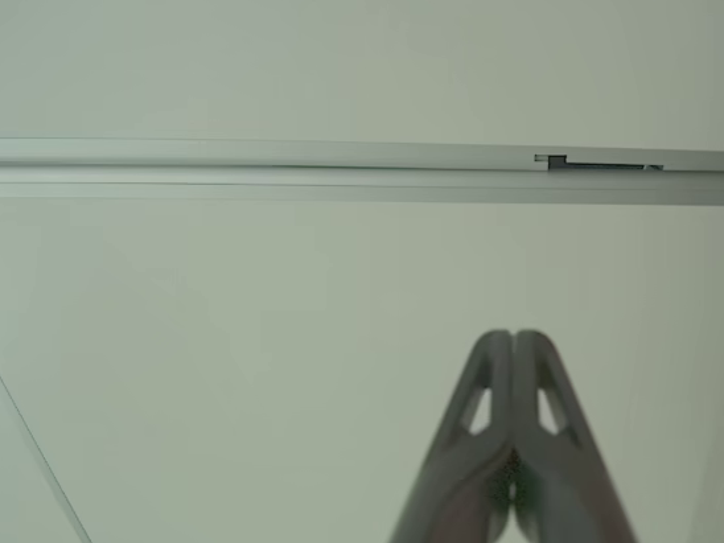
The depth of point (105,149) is 31.3 inches.
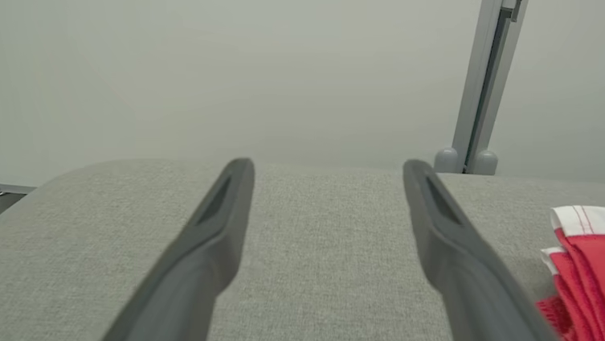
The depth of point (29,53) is 28.8 inches.
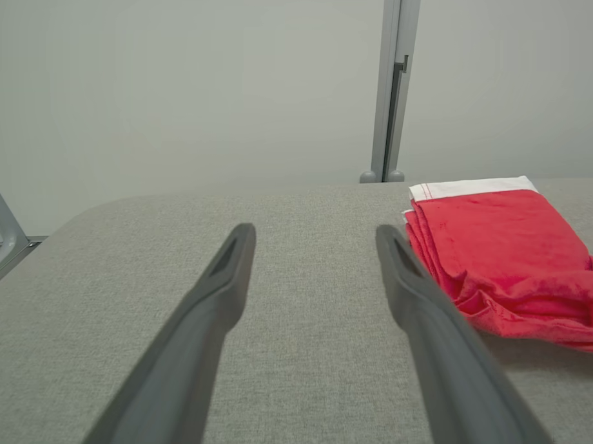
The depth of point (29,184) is 32.9 inches.
